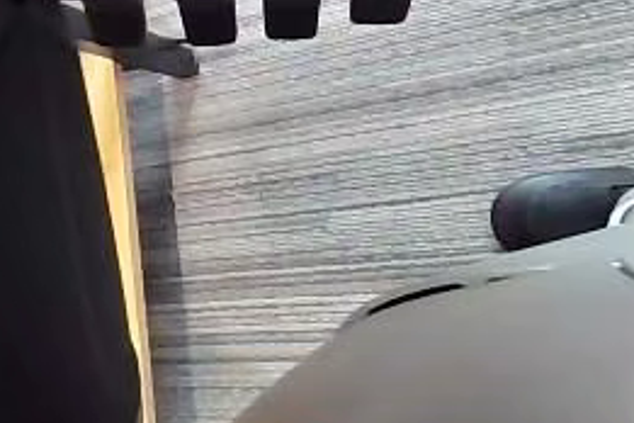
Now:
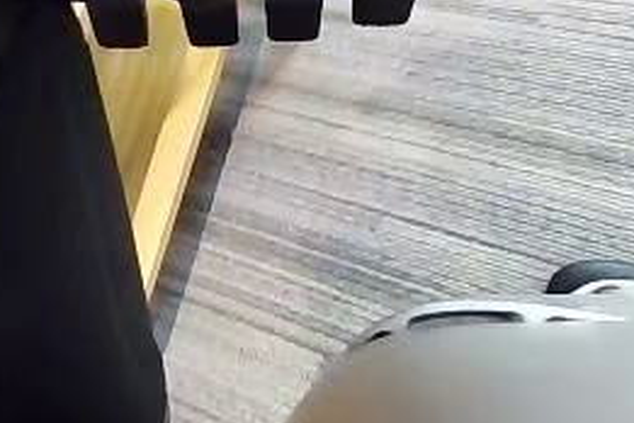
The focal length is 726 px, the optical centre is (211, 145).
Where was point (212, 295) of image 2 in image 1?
[214, 347]
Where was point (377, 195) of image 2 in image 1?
[315, 196]
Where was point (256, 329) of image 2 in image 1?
[264, 361]
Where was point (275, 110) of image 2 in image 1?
[200, 158]
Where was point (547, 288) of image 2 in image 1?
[491, 216]
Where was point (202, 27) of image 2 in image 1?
on the gripper
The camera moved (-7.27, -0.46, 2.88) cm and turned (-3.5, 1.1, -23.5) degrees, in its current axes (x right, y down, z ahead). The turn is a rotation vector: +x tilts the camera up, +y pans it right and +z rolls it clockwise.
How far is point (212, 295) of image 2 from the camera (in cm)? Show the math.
Same point in image 1: (214, 347)
Lens distortion: small
With the camera's turn undone = (214, 347) rotated by (3.5, -1.1, 23.5) degrees = (130, 283)
Shift in x = 130 − 212 = -82 px
Pixels from centre = 130 − 211 = -81 px
Depth = (focal length × move right − pixels from centre × move ahead) ÷ shift = (726 × (-7.27) − (-81) × 2.88) ÷ (-82) = (-5278.02 − (-233.28)) ÷ (-82) = -5044.74 ÷ (-82) = 61.5 cm
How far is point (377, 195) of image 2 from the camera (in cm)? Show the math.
Same point in image 1: (315, 196)
Lens distortion: small
With the camera's turn undone = (315, 196) rotated by (3.5, -1.1, 23.5) degrees = (281, 187)
Shift in x = 281 − 377 = -96 px
Pixels from centre = 281 − 211 = 70 px
Depth = (focal length × move right − pixels from centre × move ahead) ÷ shift = (726 × (-7.27) − 70 × 2.88) ÷ (-96) = (-5278.02 − 201.6) ÷ (-96) = -5479.62 ÷ (-96) = 57.1 cm
